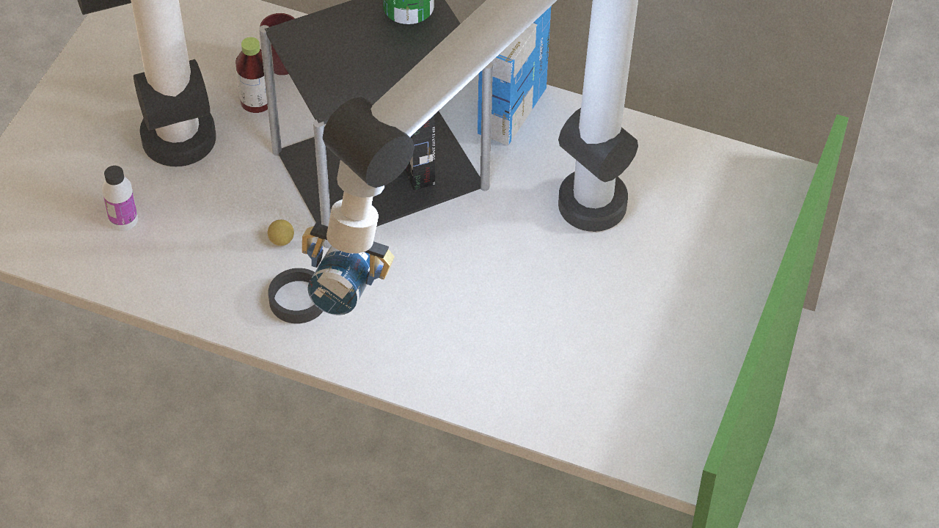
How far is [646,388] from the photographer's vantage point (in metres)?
3.037

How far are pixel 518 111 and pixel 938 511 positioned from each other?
48.35 inches

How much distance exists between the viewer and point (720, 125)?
3.805 m

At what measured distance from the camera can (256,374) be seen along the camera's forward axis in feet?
13.182

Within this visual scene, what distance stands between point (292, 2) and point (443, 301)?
1.099 m

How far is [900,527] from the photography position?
3814 millimetres

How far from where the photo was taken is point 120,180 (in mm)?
3134

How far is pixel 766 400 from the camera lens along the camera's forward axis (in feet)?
11.232

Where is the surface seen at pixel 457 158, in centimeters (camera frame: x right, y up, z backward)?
(-2.0, 17.6, -330.7)

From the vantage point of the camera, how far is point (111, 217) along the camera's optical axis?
3.195 m

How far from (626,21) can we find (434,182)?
529 millimetres

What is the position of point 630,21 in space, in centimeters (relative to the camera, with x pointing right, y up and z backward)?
(23.5, 35.5, -288.6)

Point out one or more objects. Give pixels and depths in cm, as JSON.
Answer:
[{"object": "jar", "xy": [339, 281], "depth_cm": 278.2}, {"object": "ball", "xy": [280, 232], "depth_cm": 316.7}]

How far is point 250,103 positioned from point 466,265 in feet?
1.615

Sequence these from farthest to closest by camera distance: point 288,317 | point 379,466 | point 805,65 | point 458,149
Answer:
point 379,466, point 805,65, point 458,149, point 288,317

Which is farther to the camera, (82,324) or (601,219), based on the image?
(82,324)

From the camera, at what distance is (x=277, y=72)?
342.4 cm

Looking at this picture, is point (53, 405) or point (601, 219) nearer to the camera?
point (601, 219)
